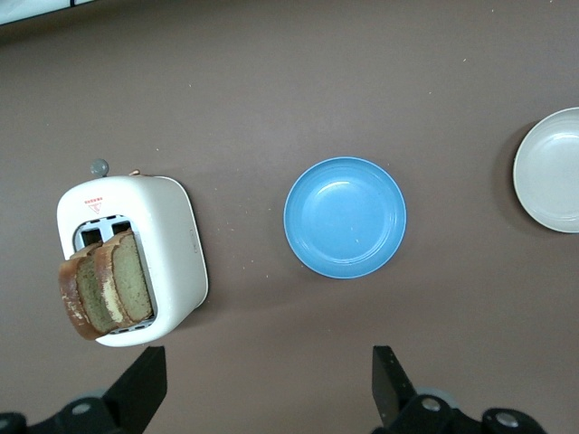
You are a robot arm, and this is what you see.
A string stretched from the white toaster seen at 172,244 to the empty beige plate seen at 550,170 would measure 0.604 metres.
The width of the blue plate seen at 345,218 is 0.200 metres.
Between the white toaster and the empty beige plate seen at 550,170, the object deeper in the scene is the empty beige plate.
From the viewpoint of this photo, the blue plate seen at 345,218 is 0.587 metres away.
